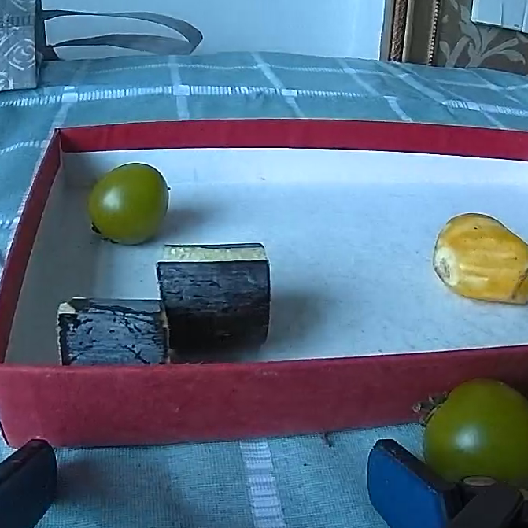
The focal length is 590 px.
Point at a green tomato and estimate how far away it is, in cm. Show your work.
Position in the image: (130, 197)
Endpoints: (88, 203), (168, 203)
Size in pixels = 168 − 88 = 80 px
True size ≈ 3.4 cm
Distance = focal length × true size / size in pixels = 590 × 3.4 / 80 = 25.1 cm
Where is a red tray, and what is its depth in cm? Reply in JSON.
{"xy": [348, 204], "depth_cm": 29.6}
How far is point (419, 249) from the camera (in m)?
0.265
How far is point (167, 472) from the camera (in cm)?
16.4
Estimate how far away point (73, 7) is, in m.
0.671
